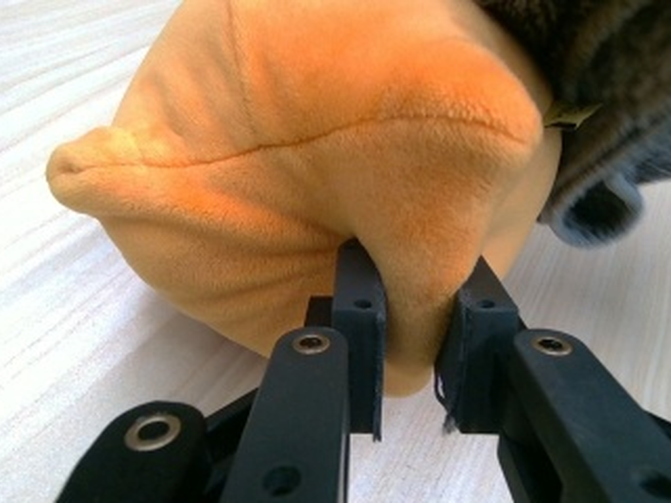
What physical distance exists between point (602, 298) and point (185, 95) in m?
0.212

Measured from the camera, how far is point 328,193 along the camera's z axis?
95mm

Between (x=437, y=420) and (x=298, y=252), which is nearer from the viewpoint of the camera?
(x=298, y=252)

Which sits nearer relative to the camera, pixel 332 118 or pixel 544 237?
pixel 332 118

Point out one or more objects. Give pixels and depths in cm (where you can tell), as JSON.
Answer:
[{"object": "orange plush toy", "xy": [321, 158], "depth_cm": 10.0}, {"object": "grey cloth", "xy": [642, 95]}]

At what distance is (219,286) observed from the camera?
0.116 metres

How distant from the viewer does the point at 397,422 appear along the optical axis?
0.158 metres

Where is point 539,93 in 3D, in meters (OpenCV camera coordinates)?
(0.058, -0.045, 0.126)

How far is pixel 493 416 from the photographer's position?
0.079 m

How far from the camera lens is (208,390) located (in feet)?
0.487

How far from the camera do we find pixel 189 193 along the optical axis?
0.342ft

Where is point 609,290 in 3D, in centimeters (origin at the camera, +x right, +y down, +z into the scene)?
(14.1, 2.0, 22.4)

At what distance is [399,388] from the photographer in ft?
0.325

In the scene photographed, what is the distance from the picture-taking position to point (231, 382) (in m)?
0.152

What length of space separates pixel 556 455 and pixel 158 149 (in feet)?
0.296

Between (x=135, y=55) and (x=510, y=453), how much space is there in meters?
0.243

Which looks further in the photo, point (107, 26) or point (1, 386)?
point (107, 26)

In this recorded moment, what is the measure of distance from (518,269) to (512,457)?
0.529 feet
